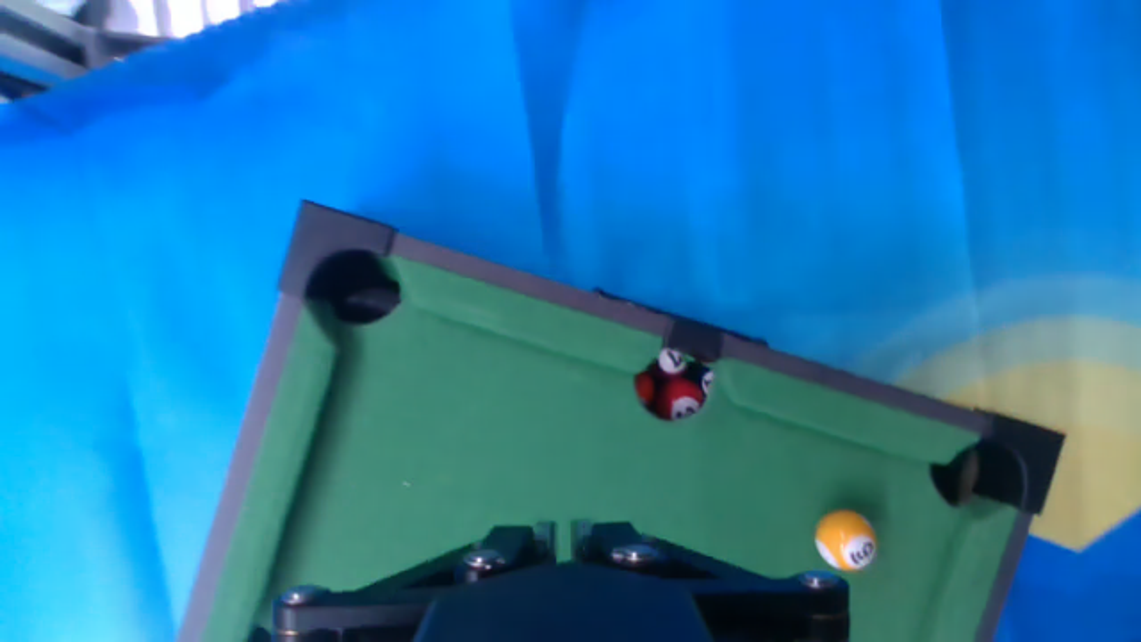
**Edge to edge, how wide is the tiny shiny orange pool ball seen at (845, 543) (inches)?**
1.0

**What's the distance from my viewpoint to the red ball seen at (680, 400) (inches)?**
15.4

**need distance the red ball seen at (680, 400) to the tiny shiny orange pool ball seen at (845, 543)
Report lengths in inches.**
3.8

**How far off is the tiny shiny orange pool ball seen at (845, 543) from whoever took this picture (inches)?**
13.8

